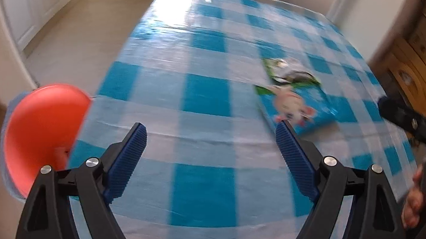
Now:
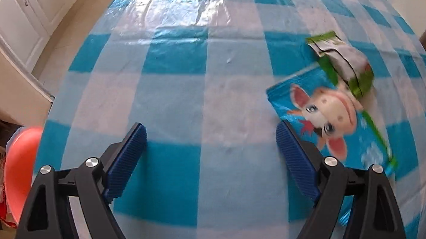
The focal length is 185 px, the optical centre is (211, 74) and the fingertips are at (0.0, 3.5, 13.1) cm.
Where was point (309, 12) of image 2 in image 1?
[281, 35]
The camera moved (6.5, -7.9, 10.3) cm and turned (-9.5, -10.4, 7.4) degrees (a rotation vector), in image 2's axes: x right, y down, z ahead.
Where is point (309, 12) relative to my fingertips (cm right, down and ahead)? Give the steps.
Same point in image 1: (281, 35)
Lens distortion: too large to triangulate
Depth ≈ 20.8 cm
Right of the camera ≈ 12.9 cm
Down from the camera ≈ -8.1 cm
From the fingertips = (right, down, depth) − fingertips = (12.9, -8.1, 20.8) − (0.0, 3.5, 13.1) = (12.9, -11.6, 7.7) cm
Between the fingers? no
